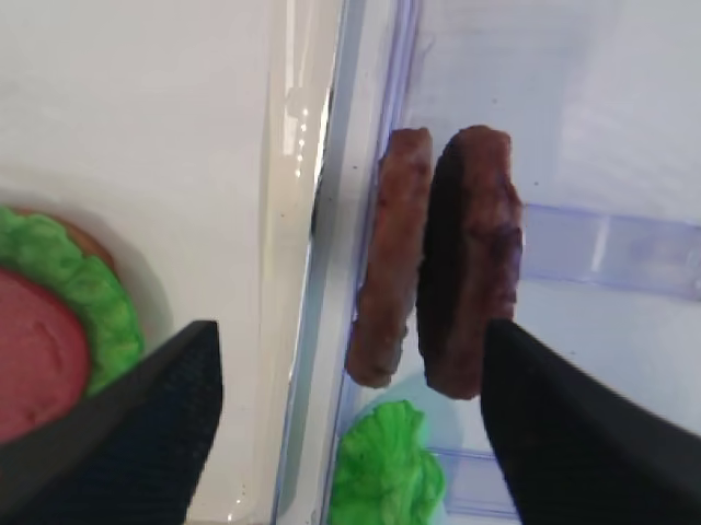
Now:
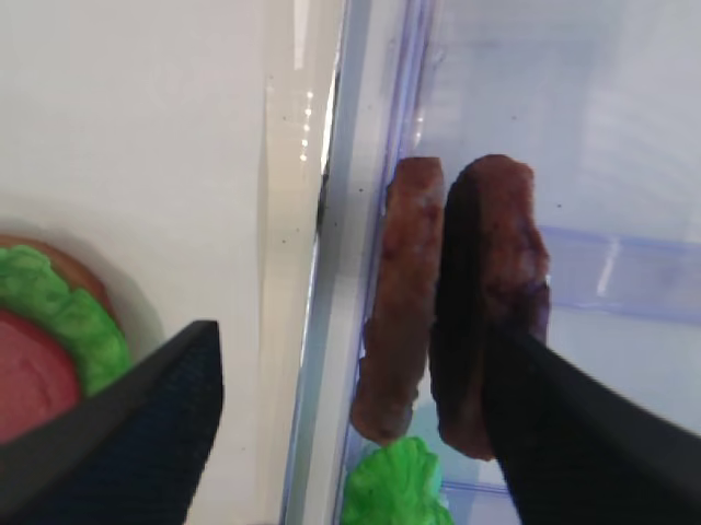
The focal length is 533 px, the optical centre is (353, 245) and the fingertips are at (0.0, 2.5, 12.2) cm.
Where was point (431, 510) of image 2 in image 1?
[418, 458]
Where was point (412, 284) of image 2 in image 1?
[403, 228]
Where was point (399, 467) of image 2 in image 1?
[388, 431]
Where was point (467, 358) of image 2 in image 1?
[450, 300]
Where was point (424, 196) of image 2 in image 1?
[414, 154]
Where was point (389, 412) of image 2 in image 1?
[382, 347]
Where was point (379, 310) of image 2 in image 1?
[373, 254]
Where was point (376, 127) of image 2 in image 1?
[370, 108]
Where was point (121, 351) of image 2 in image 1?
[129, 316]
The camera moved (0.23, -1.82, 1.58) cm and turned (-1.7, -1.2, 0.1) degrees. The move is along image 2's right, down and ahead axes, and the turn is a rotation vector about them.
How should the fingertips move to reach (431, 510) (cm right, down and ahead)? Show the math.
Match in image 1: (418, 458)
Lens distortion: small
With the camera's turn undone = (418, 458) rotated by (1.7, 1.2, -0.1) degrees = (429, 440)
Disparity in y = 440 - 510 = -70 px
Pixels from centre = 440 - 245 = 195 px
Depth = (focal length * move down - pixels from centre * move ahead) / disparity = (533 * (-1.82) - 195 * 1.58) / (-70) = (-970.06 - 308.1) / (-70) = -1278.16 / (-70) = 18.3 cm
Right of the camera = (x - centre x) * depth / focal length = (431 - 353) * 18.3 / 533 = 2.7 cm
Down from the camera = (y - centre y) * depth / focal length = (510 - 245) * 18.3 / 533 = 9.1 cm
Offset = (right, down, depth) - fingertips = (2.7, 9.1, 18.3) - (0.0, 2.5, 12.2) = (2.7, 6.6, 6.1) cm
Between the fingers? no
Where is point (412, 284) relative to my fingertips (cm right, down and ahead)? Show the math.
Match in image 1: (403, 228)
Lens distortion: small
With the camera's turn undone = (403, 228) rotated by (1.7, 1.2, -0.1) degrees = (414, 212)
Disparity in y = 212 - 284 = -72 px
Pixels from centre = 212 - 245 = -33 px
Depth = (focal length * move down - pixels from centre * move ahead) / disparity = (533 * (-1.82) - (-33) * 1.58) / (-72) = (-970.06 - (-52.14)) / (-72) = -917.92 / (-72) = 12.7 cm
Right of the camera = (x - centre x) * depth / focal length = (412 - 353) * 12.7 / 533 = 1.4 cm
Down from the camera = (y - centre y) * depth / focal length = (284 - 245) * 12.7 / 533 = 0.9 cm
Offset = (right, down, depth) - fingertips = (1.4, 0.9, 12.7) - (0.0, 2.5, 12.2) = (1.4, -1.6, 0.5) cm
Between the fingers? maybe
